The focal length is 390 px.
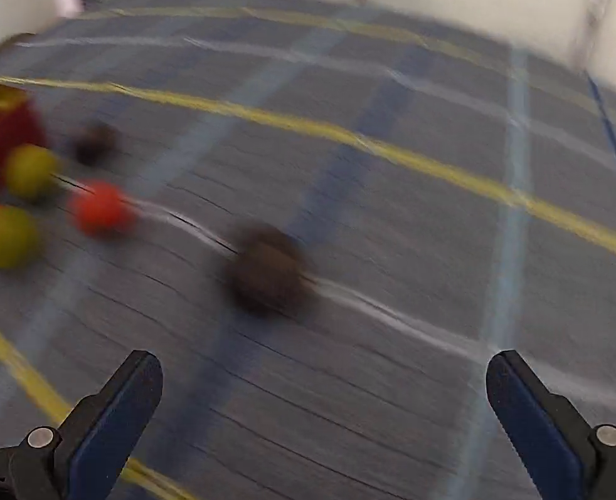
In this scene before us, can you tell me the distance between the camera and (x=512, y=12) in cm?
58.5

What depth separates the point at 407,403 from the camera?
5.59 inches

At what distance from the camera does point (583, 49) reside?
550mm

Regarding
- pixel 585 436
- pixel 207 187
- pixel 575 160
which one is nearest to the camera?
pixel 585 436

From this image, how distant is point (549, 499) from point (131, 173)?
258 millimetres

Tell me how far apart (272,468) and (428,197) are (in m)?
0.163

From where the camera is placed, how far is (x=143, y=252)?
0.188 meters

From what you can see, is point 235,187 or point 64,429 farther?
point 235,187

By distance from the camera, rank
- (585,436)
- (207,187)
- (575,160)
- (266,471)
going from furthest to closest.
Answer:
1. (575,160)
2. (207,187)
3. (266,471)
4. (585,436)

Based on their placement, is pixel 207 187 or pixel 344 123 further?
pixel 344 123

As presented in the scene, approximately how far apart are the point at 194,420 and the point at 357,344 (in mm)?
74

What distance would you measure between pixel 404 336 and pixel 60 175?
0.800ft

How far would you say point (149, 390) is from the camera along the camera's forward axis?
0.099 meters

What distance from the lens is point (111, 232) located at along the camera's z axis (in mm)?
195

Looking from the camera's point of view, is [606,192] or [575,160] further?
[575,160]

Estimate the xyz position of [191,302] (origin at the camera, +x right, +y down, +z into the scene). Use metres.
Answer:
(-0.053, 0.024, 0.170)

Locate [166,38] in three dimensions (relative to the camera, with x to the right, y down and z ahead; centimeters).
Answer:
(-16.5, -24.1, 37.4)

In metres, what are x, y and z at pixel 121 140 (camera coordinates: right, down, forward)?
(-0.137, -0.079, 0.251)

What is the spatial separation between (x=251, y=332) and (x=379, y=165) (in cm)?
12.9

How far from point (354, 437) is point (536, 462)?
0.077 meters

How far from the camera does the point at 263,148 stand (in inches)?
9.39

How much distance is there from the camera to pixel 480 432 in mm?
132

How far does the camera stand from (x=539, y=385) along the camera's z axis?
0.080 metres
